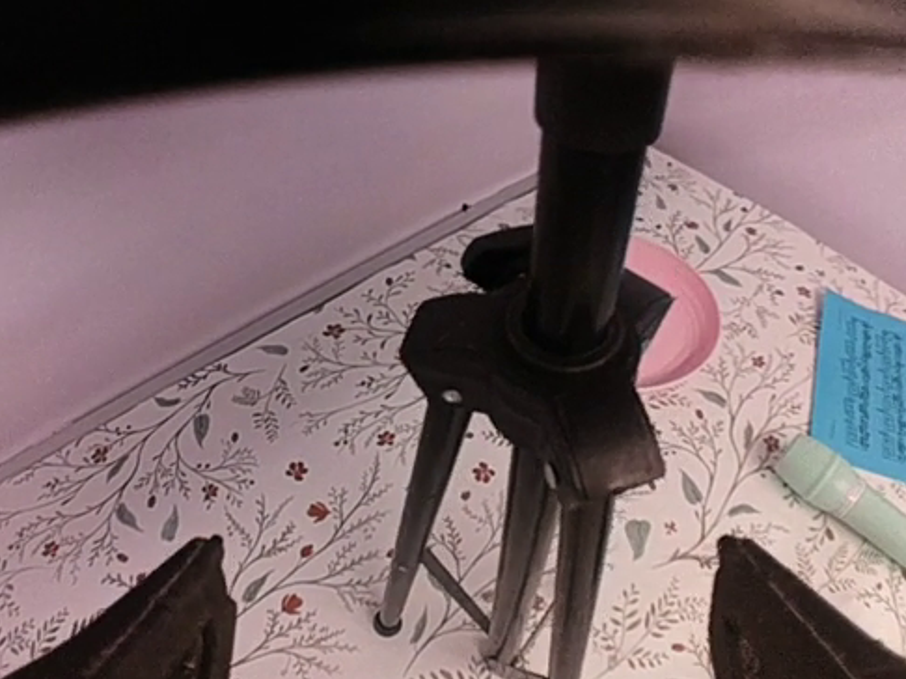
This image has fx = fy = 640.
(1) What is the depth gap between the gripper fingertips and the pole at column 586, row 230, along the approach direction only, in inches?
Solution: 1.5
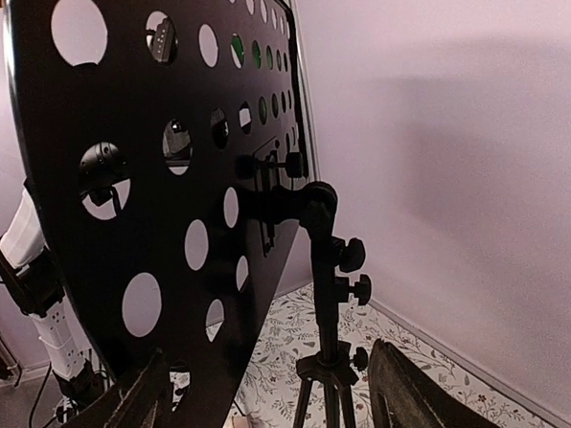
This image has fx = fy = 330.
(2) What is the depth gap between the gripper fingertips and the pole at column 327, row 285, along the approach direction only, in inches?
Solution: 6.1
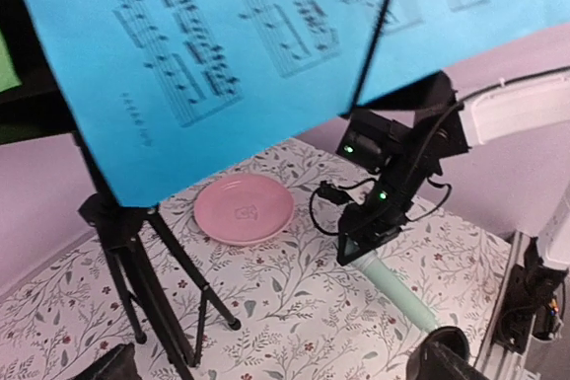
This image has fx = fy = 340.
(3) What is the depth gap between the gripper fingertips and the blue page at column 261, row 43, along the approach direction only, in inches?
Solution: 2.5
